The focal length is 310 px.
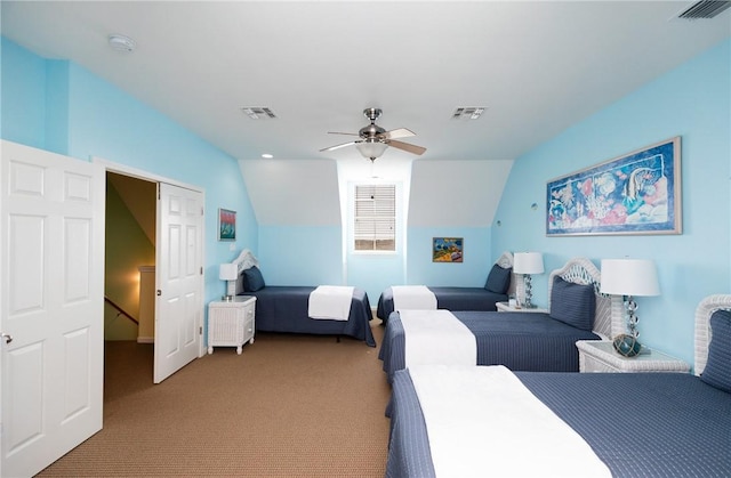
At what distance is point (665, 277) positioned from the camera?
89.9 inches

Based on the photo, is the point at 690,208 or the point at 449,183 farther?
the point at 449,183

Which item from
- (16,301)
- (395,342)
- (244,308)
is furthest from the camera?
(244,308)

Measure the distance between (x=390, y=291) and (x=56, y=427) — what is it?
12.7ft

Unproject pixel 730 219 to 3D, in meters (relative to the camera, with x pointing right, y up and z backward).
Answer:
(2.16, 0.12, -1.87)

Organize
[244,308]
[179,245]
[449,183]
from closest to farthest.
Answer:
[179,245]
[244,308]
[449,183]

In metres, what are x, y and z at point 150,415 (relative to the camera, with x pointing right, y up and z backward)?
(-1.74, -1.43, -2.54)

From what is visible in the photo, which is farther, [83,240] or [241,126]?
[241,126]

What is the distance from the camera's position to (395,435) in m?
1.48

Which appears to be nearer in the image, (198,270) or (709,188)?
(709,188)

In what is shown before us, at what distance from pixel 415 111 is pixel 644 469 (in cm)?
280

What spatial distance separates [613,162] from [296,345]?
4.15m

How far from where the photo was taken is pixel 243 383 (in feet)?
10.3

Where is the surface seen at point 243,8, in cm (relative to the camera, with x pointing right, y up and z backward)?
(-64, 121, -165)

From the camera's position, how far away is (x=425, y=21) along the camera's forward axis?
1738 millimetres

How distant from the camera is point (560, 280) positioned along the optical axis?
3.46 m

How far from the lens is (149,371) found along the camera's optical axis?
3.43 metres

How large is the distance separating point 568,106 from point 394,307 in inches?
126

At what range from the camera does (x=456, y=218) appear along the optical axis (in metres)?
5.74

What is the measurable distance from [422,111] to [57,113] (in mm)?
2798

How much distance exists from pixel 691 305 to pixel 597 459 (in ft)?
5.38

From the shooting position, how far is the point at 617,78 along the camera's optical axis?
236cm

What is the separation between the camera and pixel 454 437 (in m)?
1.29
